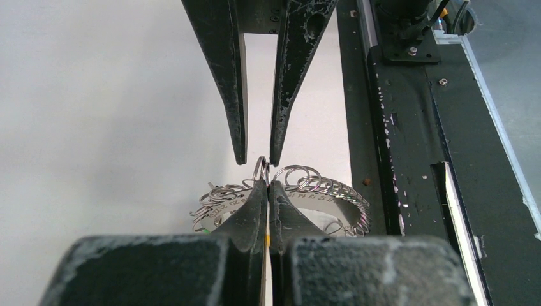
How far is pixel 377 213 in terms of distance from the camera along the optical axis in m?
0.266

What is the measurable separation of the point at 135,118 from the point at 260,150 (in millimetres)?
149

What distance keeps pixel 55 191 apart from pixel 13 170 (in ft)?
0.191

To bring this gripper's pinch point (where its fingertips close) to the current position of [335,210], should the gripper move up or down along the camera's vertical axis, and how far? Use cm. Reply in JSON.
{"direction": "down", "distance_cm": 2.2}

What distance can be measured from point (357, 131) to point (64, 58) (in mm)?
389

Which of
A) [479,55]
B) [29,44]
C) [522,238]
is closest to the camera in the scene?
[522,238]

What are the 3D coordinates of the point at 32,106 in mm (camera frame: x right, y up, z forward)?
(-284, 58, 322)

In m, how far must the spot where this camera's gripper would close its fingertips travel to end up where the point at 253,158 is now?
0.137

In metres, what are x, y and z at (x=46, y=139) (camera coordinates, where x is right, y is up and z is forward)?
(-0.249, 0.017, 0.299)

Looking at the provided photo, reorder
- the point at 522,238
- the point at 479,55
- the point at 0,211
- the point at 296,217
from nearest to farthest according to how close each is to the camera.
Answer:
the point at 296,217, the point at 522,238, the point at 0,211, the point at 479,55

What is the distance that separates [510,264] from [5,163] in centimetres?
49.0

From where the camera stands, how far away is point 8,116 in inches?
12.42

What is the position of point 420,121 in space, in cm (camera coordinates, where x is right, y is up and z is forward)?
(16.1, 3.7, 30.0)

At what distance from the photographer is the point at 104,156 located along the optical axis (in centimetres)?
28.8

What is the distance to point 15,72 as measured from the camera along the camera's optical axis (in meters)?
0.349

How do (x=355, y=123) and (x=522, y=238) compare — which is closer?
(x=522, y=238)

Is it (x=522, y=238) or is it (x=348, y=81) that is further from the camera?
(x=348, y=81)

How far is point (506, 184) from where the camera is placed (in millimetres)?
260

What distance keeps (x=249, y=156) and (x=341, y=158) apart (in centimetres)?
9.5

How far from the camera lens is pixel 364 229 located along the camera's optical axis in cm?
21.9

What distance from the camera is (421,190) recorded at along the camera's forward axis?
0.263 metres

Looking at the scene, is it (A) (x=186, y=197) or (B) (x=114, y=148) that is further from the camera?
(B) (x=114, y=148)

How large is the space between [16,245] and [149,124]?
0.161 meters

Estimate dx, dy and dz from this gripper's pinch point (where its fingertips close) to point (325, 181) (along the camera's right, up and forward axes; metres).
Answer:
(0.036, 0.000, 0.030)

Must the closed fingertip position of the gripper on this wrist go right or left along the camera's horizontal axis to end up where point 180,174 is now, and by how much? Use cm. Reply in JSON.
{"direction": "left", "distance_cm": 9.1}

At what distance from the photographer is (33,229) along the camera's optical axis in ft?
0.830

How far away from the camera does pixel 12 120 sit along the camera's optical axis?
1.028 feet
